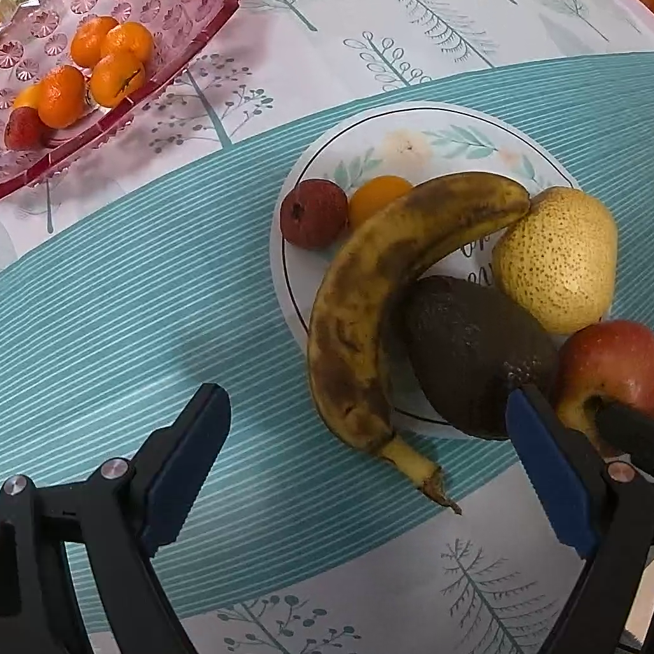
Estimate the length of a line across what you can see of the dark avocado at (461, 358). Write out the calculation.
Real size ≈ 5.3 cm
Edges: (425, 396), (515, 304)
Apparent size = √((515 - 425)² + (396 - 304)²) = 129 px
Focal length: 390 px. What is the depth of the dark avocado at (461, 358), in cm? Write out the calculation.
Depth = focal length × real size / apparent size = 390 × 5.3 / 129 = 16.0 cm
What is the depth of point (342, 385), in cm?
15.3
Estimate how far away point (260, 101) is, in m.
0.228
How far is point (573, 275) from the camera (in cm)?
14.2
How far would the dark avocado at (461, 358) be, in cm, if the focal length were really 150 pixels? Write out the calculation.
Depth = focal length × real size / apparent size = 150 × 5.3 / 129 = 6.2 cm
